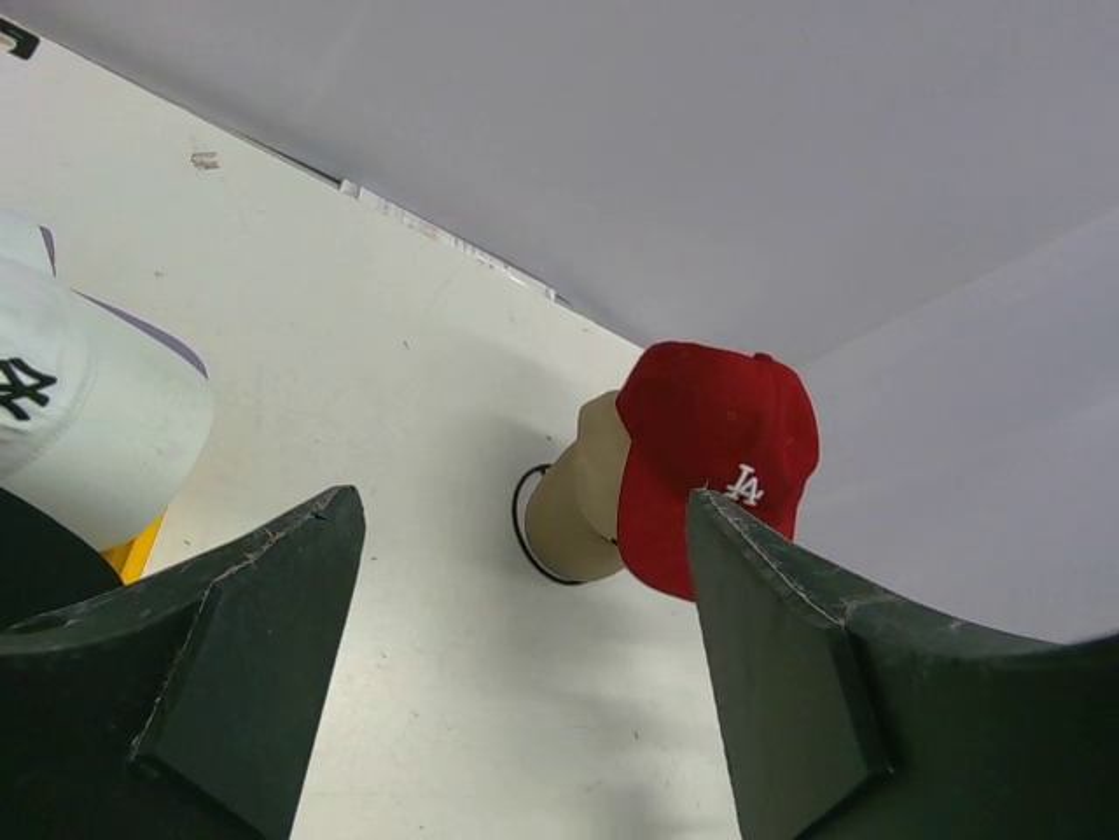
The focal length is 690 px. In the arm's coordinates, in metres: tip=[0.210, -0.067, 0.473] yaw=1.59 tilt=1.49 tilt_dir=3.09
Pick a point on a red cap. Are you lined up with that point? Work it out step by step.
Red cap: at (721, 420)
Where the gripper would land if lowered straight down: (82, 744)
Gap right in the picture ≈ 0.320 m
Gap up in the picture ≈ 0.239 m
Picture right, in the arm's axes = (cos(yaw), sin(yaw)) = (cos(1.59), sin(1.59)) = (-0.019, 1.000)
Picture up, in the arm's axes = (-sin(yaw), cos(yaw)) = (-1.000, -0.019)
Move = gap right × picture right + gap up × picture up = 0.320 × (-0.019, 1.000) + 0.239 × (-1.000, -0.019) = (-0.245, 0.315) m
New position = tip + move = (0.210, -0.067) + (-0.245, 0.315) = (-0.035, 0.248) m
Length of the move = √((-0.245)² + 0.315²) = 0.399 m
Lined up (within 0.02 m)? 0.399 ≥ 0.02, so no
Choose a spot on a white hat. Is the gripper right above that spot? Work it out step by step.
White hat: at (107, 401)
Where the gripper would land if lowered straight down: (82, 744)
Gap right in the picture ≈ -0.068 m, after correcting for the viewing angle (in raw pixels, the point is right of the landing spot)
Gap up in the picture ≈ 0.181 m
Picture right, in the arm's axes = (cos(yaw), sin(yaw)) = (cos(1.59), sin(1.59)) = (-0.019, 1.000)
Picture up, in the arm's axes = (-sin(yaw), cos(yaw)) = (-1.000, -0.019)
Move = gap right × picture right + gap up × picture up = -0.068 × (-0.019, 1.000) + 0.181 × (-1.000, -0.019) = (-0.180, -0.071) m
New position = tip + move = (0.210, -0.067) + (-0.180, -0.071) = (0.030, -0.138) m
Length of the move = √((-0.180)² + (-0.071)²) = 0.193 m
Lined up (within 0.02 m)? 0.193 ≥ 0.02, so no
